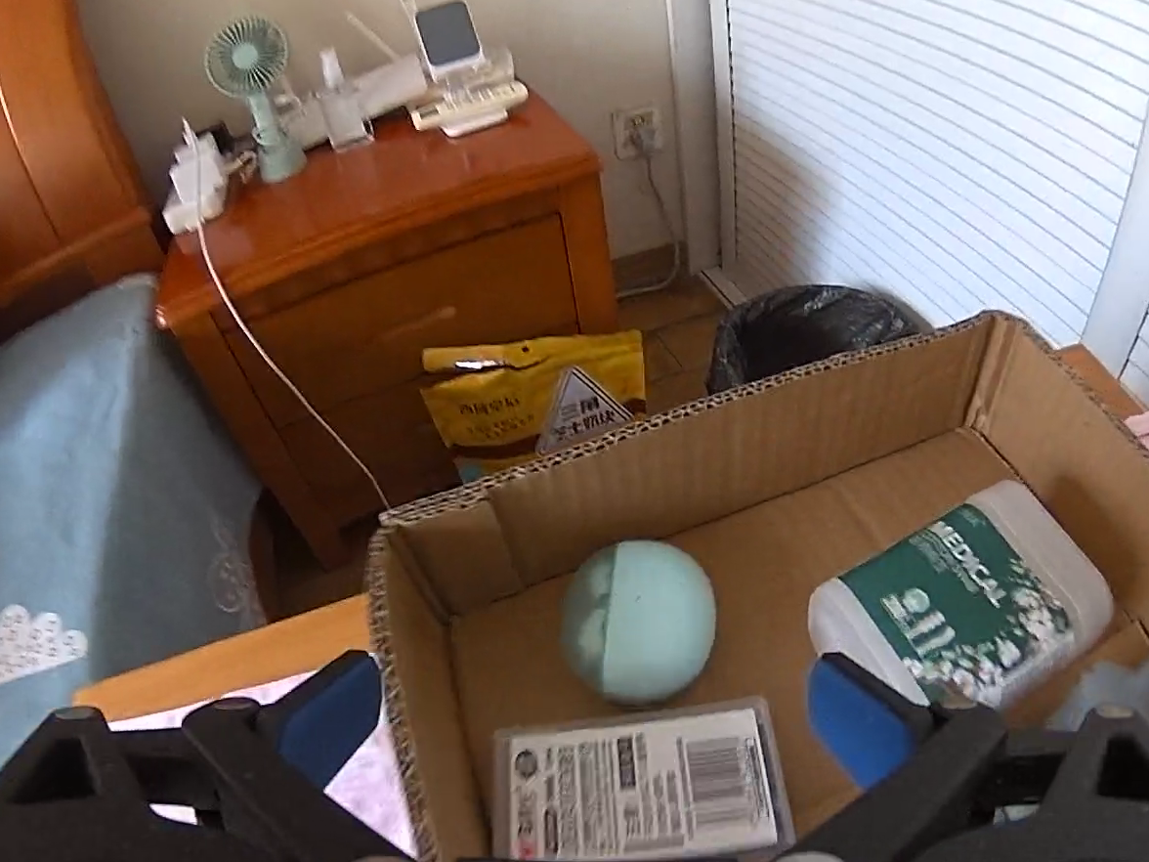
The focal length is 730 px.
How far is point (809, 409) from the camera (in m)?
0.25
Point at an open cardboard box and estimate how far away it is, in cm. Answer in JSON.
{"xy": [927, 380], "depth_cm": 26.0}
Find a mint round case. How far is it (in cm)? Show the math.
Pixel: (638, 620)
Edge pixels: (634, 706), (642, 540)
Size in pixels = sqrt((642 - 634)^2 + (706 - 540)^2) = 166 px
Actual size ≈ 5.6 cm
Distance from the camera = focal length * actual size / size in pixels = 730 * 5.6 / 166 = 24.6 cm
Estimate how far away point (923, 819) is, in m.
0.07
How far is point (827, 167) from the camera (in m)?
0.87
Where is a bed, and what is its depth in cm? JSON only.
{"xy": [46, 467], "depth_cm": 51.4}
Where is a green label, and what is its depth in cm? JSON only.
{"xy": [961, 599], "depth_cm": 19.4}
